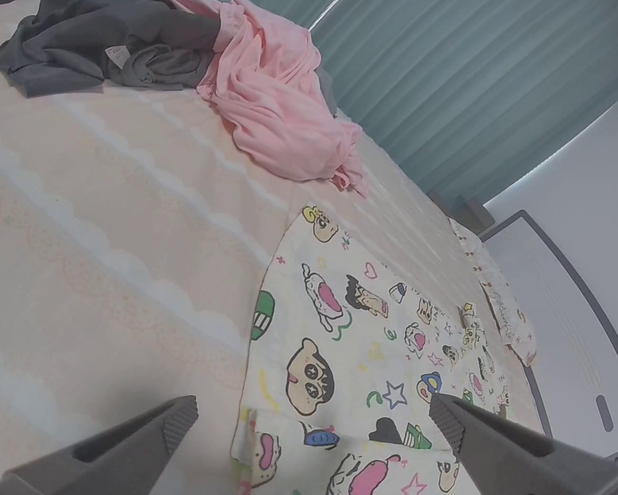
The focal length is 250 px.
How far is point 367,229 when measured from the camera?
36.9 cm

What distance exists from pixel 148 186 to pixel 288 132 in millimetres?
158

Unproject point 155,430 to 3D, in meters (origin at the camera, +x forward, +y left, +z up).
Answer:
(0.056, 0.048, -0.054)

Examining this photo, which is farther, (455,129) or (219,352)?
(455,129)

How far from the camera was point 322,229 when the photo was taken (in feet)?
0.82

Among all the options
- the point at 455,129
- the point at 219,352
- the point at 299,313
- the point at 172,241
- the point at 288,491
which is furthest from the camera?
the point at 455,129

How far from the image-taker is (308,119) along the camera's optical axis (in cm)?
28.2

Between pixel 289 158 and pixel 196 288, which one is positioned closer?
pixel 196 288

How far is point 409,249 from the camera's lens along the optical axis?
0.45m

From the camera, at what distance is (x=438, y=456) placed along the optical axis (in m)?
0.13

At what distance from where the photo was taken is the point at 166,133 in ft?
0.66

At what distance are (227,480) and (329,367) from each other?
0.10 metres

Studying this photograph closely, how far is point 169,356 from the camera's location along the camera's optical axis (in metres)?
0.10

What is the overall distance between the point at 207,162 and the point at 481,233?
1.80 meters

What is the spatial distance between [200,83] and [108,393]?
1.197 feet

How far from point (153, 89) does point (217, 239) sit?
0.22 meters

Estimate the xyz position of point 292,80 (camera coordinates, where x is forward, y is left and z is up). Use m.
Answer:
(0.309, 0.023, 0.229)

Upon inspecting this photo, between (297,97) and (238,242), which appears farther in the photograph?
(297,97)

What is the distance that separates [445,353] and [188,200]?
0.35 metres

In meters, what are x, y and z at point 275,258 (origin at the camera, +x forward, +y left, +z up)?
(0.192, 0.026, -0.008)

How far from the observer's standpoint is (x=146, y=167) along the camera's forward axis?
16.3 cm

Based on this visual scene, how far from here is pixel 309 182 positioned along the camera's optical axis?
0.34 metres

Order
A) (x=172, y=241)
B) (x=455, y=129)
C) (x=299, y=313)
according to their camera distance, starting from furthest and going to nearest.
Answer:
(x=455, y=129) → (x=299, y=313) → (x=172, y=241)
